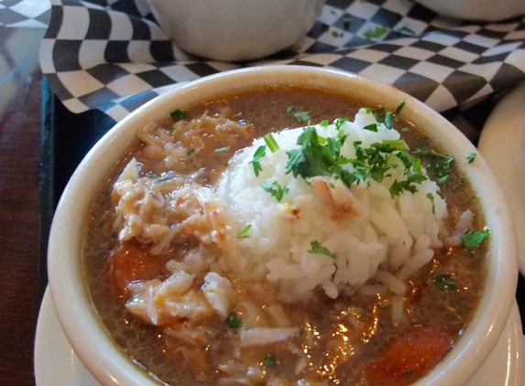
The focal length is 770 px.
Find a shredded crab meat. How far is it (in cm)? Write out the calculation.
Location: (169, 211)
Endpoints: (112, 194), (235, 230)
Size in pixels = √((235 - 112)² + (230 - 194)²) = 128 px
Actual size ≈ 3.0 cm
Distance from the camera = focal length × actual size / size in pixels = 770 × 3.0 / 128 = 18.0 cm
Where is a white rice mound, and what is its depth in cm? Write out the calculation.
Location: (322, 220)
Endpoints: (217, 195), (437, 235)
Size in pixels = √((437 - 217)² + (235 - 195)²) = 224 px
Actual size ≈ 5.0 cm
Distance from the camera = focal length × actual size / size in pixels = 770 × 5.0 / 224 = 17.2 cm
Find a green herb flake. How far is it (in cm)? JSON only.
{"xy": [257, 158], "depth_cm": 18.5}
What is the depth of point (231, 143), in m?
0.205
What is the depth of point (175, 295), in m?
0.166
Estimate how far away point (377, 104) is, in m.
0.208
